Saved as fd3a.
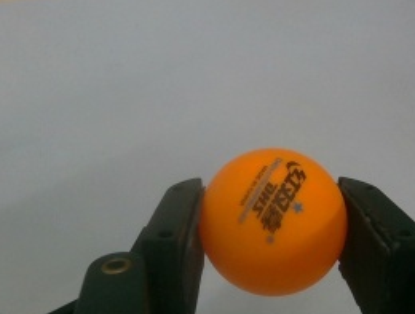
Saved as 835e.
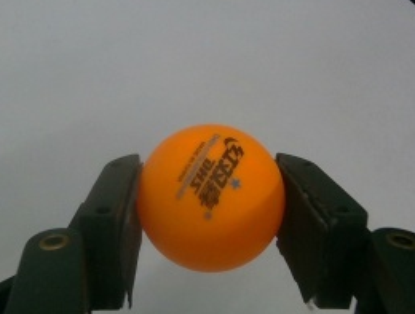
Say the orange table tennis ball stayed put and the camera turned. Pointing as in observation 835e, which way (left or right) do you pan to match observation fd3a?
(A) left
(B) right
A
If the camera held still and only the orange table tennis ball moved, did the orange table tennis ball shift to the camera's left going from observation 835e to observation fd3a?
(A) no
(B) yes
A
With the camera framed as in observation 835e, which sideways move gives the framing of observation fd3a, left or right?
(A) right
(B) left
B
